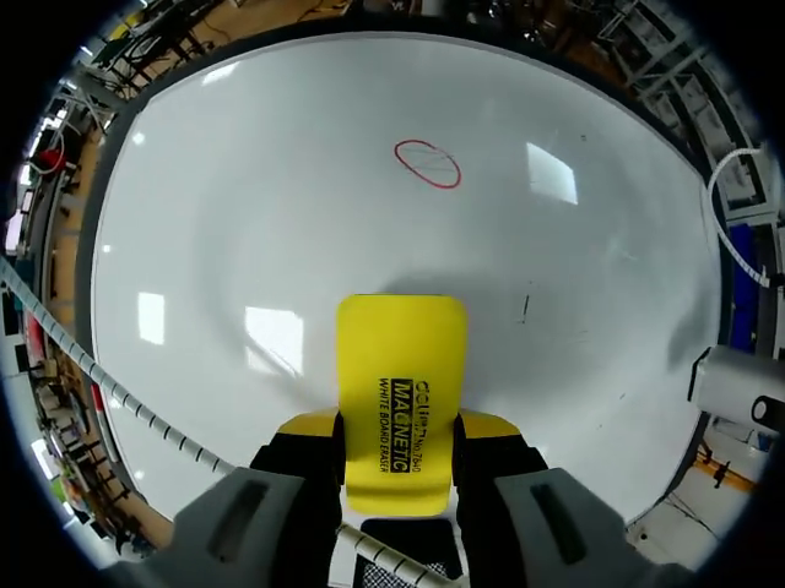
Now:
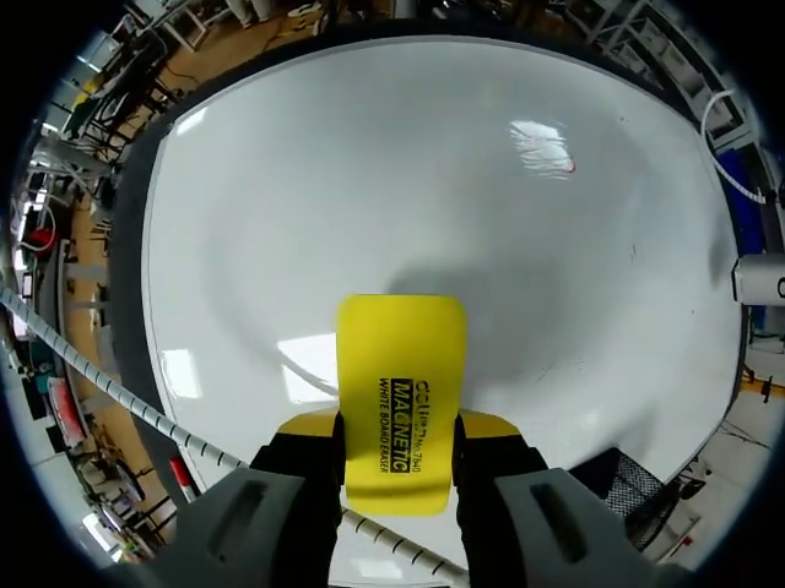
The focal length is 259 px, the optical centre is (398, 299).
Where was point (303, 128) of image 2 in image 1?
[207, 129]
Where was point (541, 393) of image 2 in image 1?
hidden
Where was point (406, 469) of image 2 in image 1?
moved
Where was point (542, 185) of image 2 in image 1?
[389, 200]
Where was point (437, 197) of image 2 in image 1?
[265, 206]
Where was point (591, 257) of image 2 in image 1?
hidden
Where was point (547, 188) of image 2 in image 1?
[395, 203]
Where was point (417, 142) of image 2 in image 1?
[273, 149]
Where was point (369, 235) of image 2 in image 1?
[210, 236]
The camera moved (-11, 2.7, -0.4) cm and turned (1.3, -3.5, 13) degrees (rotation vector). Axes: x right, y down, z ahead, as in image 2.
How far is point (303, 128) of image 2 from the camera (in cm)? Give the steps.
In image 1: (207, 129)
Lens distortion: too large to triangulate
Estimated depth: about 15.5 cm
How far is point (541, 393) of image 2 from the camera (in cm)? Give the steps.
In image 1: hidden, so can't triangulate
Estimated depth: about 14.9 cm
